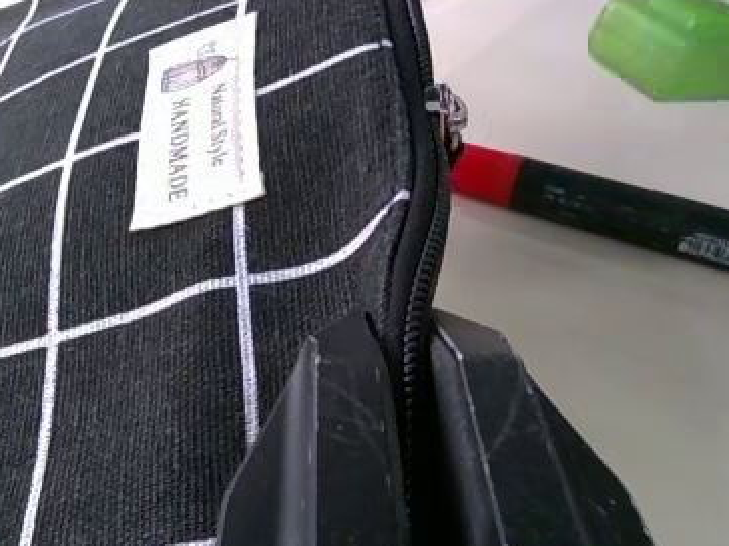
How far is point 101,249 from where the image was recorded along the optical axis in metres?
0.144

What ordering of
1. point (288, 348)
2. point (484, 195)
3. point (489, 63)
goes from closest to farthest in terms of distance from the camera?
point (288, 348) < point (484, 195) < point (489, 63)

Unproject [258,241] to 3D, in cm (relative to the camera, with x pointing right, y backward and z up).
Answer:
(-1.7, -12.9, 0.5)

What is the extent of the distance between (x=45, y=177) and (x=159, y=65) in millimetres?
38

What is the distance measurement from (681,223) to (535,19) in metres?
0.282

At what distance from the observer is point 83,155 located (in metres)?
0.167

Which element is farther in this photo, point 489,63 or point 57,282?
point 489,63

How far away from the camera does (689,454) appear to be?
183 millimetres

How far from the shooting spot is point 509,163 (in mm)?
262

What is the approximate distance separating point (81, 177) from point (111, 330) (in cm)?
4.6

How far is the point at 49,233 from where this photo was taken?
15.3cm

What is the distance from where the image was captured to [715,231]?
0.244 metres

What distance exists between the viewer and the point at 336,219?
4.87 inches

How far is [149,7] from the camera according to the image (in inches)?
8.23

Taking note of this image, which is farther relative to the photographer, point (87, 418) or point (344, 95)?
point (344, 95)

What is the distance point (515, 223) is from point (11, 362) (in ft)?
0.578

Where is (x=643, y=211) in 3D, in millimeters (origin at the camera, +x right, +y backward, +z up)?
(87, -251, 19)

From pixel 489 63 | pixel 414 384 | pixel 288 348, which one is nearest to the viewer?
pixel 414 384

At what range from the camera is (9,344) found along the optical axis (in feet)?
0.450

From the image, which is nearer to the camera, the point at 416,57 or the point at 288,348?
the point at 288,348

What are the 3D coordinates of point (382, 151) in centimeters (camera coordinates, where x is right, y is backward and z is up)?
(0.3, -12.7, 1.9)

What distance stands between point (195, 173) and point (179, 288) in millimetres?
28

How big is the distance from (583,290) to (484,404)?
177 mm
